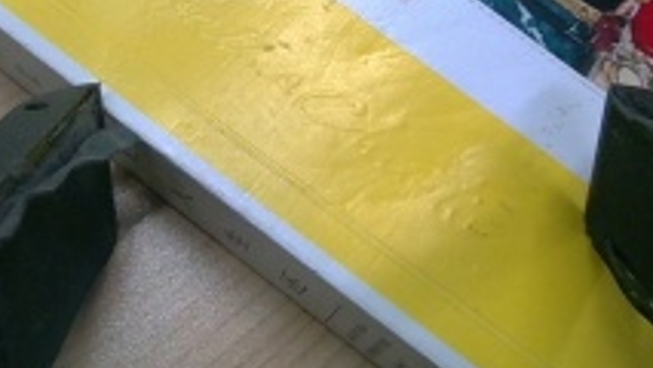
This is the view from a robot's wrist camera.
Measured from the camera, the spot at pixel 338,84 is 0.105 m away.
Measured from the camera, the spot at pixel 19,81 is 0.107 m away.
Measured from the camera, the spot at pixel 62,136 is 0.078 m away.
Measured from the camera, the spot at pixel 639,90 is 0.090 m away.
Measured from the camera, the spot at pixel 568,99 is 0.107 m away.
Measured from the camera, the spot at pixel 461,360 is 0.091 m away.
